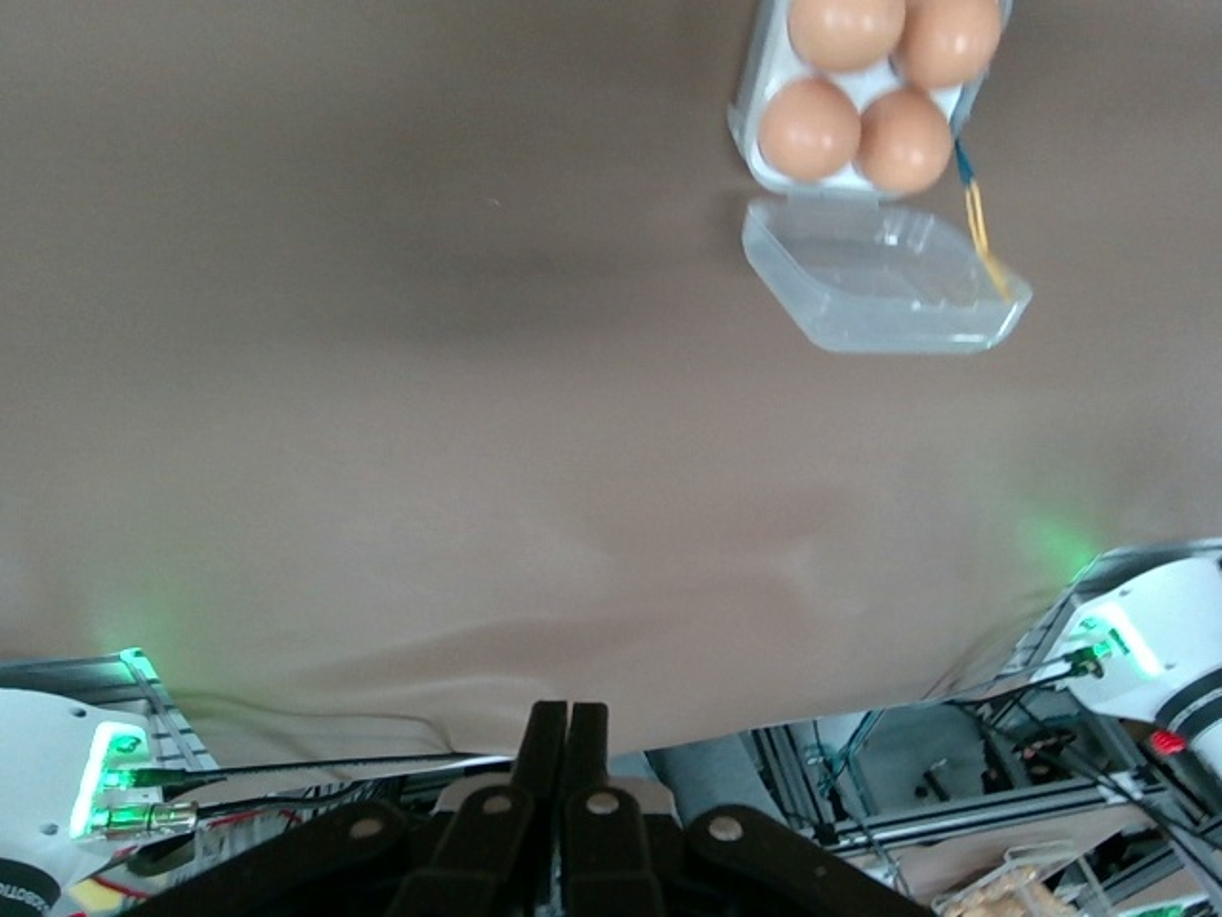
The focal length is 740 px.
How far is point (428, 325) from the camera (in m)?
0.396
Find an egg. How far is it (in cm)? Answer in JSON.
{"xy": [842, 37], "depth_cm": 28.8}
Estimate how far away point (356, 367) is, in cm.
40.5
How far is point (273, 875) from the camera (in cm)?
9.8
